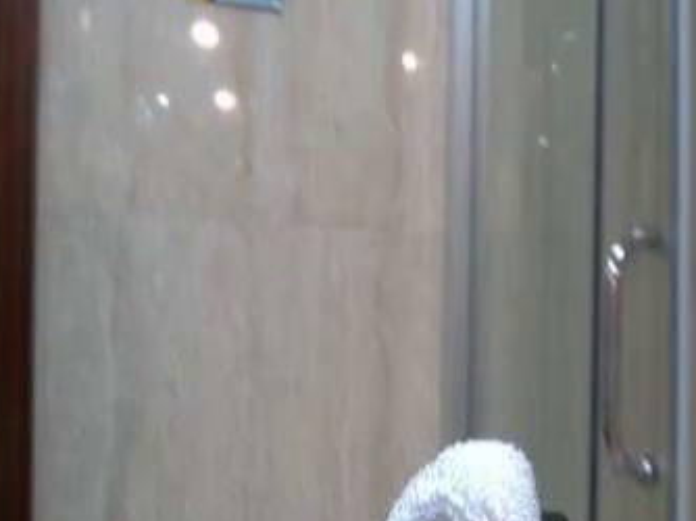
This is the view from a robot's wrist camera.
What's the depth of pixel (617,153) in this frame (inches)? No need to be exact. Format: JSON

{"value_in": 22}

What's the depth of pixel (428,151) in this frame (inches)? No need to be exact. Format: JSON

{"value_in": 37}

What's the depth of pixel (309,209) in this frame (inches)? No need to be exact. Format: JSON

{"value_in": 36}

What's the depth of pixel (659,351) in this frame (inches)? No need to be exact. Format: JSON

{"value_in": 20}

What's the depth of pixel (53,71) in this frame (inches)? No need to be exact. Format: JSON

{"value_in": 35}

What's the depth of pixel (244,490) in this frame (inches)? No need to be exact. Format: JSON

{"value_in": 35}

